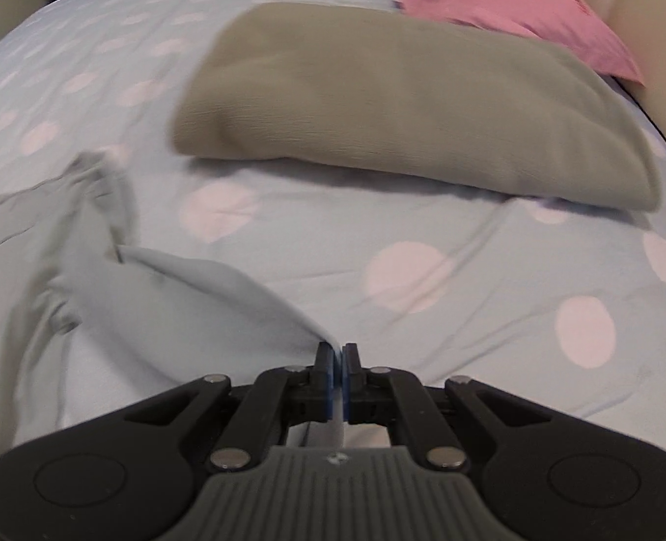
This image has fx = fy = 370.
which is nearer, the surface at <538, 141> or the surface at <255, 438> Looks like the surface at <255, 438>.
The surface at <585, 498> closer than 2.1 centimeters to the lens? no
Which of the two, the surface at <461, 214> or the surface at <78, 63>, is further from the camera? The farther one is the surface at <78, 63>.
